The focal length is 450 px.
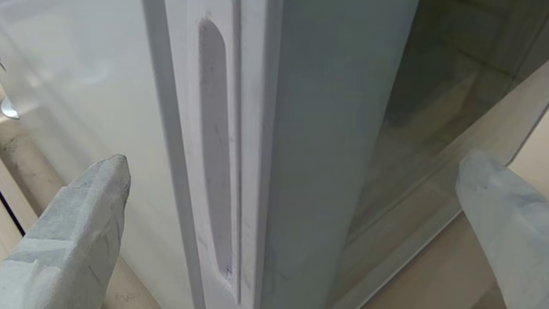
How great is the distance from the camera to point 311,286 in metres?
0.23

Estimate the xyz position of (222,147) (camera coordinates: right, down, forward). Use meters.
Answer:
(-0.016, -0.002, 0.141)

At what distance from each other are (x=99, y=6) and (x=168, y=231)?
0.377 feet

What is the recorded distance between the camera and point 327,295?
26.5cm

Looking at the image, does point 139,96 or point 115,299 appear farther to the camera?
point 115,299

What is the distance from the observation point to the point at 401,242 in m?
0.33

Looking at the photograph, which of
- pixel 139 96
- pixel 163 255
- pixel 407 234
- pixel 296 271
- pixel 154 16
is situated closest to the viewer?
pixel 154 16

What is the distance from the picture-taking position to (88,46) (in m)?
0.18

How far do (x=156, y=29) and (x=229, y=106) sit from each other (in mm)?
36

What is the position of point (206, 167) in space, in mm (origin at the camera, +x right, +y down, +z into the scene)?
(-23, 5, 154)

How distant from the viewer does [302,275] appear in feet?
0.69

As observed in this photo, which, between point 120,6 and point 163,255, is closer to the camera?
point 120,6

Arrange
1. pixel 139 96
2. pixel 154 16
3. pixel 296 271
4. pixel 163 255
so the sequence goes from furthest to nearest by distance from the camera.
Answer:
pixel 163 255 > pixel 296 271 > pixel 139 96 > pixel 154 16

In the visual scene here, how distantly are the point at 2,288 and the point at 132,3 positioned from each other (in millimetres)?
86

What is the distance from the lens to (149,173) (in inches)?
7.97

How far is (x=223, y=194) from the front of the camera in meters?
0.16

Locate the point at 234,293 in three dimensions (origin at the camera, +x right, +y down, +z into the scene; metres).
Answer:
(-0.018, 0.063, 0.198)

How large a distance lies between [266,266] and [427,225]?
0.770 ft

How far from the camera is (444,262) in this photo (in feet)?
1.39

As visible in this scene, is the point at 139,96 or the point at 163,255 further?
the point at 163,255

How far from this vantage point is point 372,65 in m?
0.15

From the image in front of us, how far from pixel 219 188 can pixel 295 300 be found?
9.7 cm

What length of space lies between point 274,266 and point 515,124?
290mm
